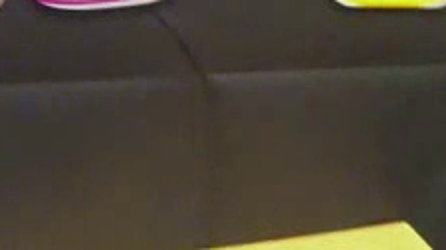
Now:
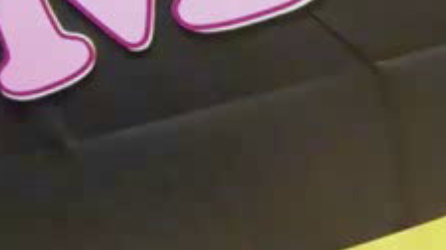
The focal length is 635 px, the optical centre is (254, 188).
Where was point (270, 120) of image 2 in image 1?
[91, 108]
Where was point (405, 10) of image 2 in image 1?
[251, 29]
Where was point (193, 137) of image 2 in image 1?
[12, 111]
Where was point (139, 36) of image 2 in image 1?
out of view
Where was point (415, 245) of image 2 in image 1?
out of view
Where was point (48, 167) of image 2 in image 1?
out of view
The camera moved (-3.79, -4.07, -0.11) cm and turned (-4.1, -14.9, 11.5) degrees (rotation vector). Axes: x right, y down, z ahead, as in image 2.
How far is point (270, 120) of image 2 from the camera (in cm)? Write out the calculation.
Same point in image 1: (91, 108)
Lens distortion: too large to triangulate
Depth by eye ≈ 66.7 cm
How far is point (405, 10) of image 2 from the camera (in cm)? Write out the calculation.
Same point in image 1: (251, 29)
Lens distortion: too large to triangulate
Depth by eye ≈ 61.1 cm
